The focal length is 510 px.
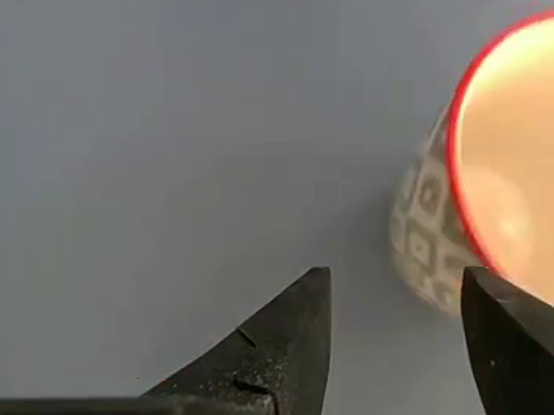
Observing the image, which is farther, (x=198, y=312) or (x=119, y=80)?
(x=119, y=80)

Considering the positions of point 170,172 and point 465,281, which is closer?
point 465,281

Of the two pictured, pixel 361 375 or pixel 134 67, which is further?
pixel 134 67

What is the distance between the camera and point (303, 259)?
0.693 feet

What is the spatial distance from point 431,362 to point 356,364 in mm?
31

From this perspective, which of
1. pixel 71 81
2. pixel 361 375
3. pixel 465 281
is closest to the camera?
pixel 465 281

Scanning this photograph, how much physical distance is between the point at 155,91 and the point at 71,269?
0.266ft

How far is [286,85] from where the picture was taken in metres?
0.231

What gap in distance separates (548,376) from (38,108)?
0.220m

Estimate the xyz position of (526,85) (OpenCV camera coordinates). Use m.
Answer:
(0.067, -0.033, 0.127)

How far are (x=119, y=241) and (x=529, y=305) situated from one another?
6.66 inches

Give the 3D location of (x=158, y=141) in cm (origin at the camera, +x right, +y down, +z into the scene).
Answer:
(-4.8, -2.8, 22.4)

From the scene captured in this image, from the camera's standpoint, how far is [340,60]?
0.769ft

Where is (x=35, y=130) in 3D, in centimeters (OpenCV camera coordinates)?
(-9.6, -3.1, 22.5)

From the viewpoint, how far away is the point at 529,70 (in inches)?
4.86

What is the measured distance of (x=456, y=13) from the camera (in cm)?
24.1

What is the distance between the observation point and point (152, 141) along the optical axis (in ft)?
0.736

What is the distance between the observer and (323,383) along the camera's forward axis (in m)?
0.092

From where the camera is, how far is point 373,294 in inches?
8.17

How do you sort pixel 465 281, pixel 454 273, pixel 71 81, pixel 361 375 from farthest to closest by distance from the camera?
pixel 71 81
pixel 361 375
pixel 454 273
pixel 465 281

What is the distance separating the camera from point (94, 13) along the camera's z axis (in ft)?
0.785

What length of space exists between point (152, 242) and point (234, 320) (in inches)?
1.79

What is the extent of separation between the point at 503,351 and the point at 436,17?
0.203 metres
